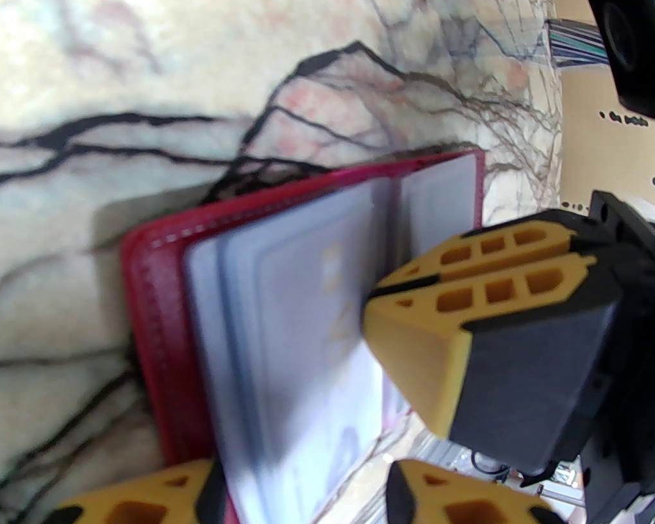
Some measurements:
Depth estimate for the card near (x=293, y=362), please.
The distance from the camera to the card near (x=293, y=362) is 95 millimetres.
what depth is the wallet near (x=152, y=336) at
The distance from the camera to the wallet near (x=152, y=336) is 68 millimetres.
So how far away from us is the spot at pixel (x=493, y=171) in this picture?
Relative to the camera, the spot at pixel (x=493, y=171) sits at a depth of 229 millimetres.
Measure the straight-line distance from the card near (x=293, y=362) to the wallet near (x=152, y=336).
The segment joining the card near (x=293, y=362) and the wallet near (x=152, y=336) has a length of 36 millimetres.
